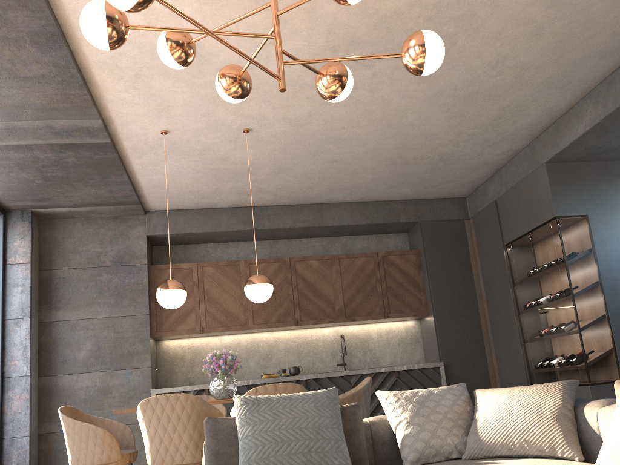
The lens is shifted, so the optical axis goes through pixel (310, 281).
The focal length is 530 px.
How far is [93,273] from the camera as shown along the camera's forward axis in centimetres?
614

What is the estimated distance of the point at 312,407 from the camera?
2540mm

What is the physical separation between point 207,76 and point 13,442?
4094 millimetres

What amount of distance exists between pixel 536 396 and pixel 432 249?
440 cm

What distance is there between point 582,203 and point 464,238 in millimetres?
1766

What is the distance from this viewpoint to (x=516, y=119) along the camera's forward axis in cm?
500

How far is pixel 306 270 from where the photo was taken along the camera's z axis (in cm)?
666

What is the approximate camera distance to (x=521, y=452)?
2.39 meters

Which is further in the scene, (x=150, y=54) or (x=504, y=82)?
(x=504, y=82)

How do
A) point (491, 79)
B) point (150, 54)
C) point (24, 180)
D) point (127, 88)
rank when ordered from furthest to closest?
point (24, 180) → point (491, 79) → point (127, 88) → point (150, 54)

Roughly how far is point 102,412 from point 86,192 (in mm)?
2379

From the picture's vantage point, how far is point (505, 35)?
147 inches

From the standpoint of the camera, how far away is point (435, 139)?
17.2 feet

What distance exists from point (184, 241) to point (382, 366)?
2.98 meters

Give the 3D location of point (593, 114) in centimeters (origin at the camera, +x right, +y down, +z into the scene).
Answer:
(244, -143, 459)

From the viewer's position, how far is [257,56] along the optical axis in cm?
369

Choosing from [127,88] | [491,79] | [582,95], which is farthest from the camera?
[582,95]

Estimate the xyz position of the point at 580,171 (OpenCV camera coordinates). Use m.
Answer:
(2.71, -1.11, 5.36)

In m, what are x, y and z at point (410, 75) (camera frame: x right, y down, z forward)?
(0.77, -1.58, 4.11)

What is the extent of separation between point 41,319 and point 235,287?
2187 millimetres

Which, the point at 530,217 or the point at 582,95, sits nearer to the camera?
the point at 582,95

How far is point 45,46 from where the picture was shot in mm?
3315

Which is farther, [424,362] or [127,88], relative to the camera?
[424,362]
